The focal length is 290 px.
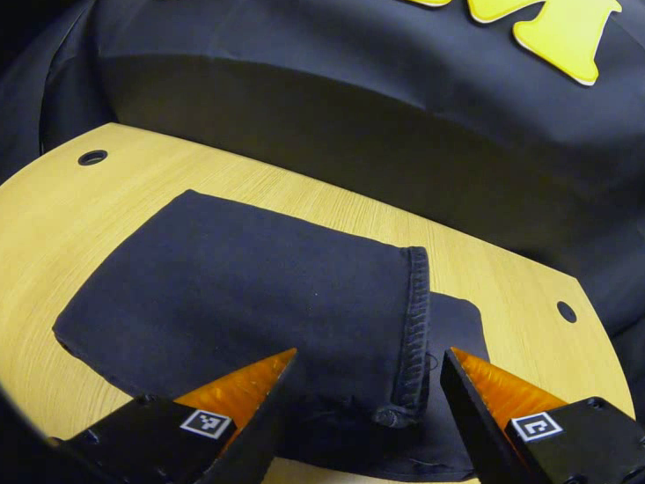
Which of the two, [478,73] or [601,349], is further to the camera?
[601,349]

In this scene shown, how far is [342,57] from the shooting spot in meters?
0.28

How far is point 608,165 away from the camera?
10.27 inches

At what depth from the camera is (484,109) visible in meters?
0.28

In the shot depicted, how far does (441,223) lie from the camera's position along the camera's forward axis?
43.9 cm

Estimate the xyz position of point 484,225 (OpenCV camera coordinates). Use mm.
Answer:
(271, -33, 417)

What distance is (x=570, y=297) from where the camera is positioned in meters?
0.40

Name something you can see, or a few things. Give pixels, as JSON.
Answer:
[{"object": "wooden counter", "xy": [23, 240]}, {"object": "stitched cuff", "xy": [419, 319]}, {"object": "jeans", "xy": [233, 302]}]

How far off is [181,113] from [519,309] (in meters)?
0.65

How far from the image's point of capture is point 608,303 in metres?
0.47

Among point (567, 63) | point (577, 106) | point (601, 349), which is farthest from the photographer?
point (601, 349)

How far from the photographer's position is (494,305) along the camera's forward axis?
13.02 inches

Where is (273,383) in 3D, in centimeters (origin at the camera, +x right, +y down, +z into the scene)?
(-2.6, 7.2, 11.3)

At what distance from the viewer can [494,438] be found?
0.185 feet

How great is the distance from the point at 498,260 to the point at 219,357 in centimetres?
44.8

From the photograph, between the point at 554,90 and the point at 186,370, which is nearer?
the point at 186,370

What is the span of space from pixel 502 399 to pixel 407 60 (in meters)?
0.38

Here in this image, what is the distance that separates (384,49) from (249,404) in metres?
0.39
